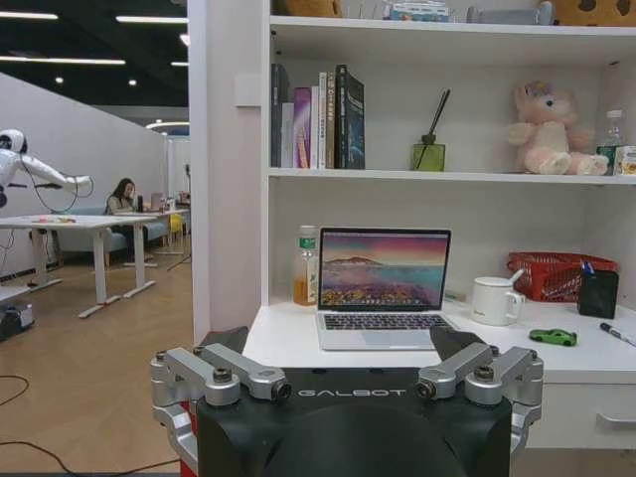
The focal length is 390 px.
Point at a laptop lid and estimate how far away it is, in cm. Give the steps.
Location: (374, 268)
Edges: (319, 269), (446, 271)
Size in the image = √((446 - 319)² + (271 - 269)²) = 127 px
Actual size ≈ 28.2 cm
Distance from the camera = focal length · actual size / size in the image = 390 · 28.2 / 127 = 86.6 cm
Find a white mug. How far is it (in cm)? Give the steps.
Location: (498, 303)
Edges: (472, 301), (523, 301)
Size in the image = 523 - 472 = 51 px
Actual size ≈ 10.3 cm
Distance from the camera = focal length · actual size / size in the image = 390 · 10.3 / 51 = 78.8 cm
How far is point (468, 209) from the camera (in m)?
1.16
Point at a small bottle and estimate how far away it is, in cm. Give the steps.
Location: (305, 260)
Edges: (305, 226), (305, 305)
Size in the image = 305 - 226 = 79 px
Actual size ≈ 19.6 cm
Distance from the camera = focal length · actual size / size in the image = 390 · 19.6 / 79 = 96.8 cm
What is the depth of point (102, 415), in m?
1.74
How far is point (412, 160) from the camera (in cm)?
110.6
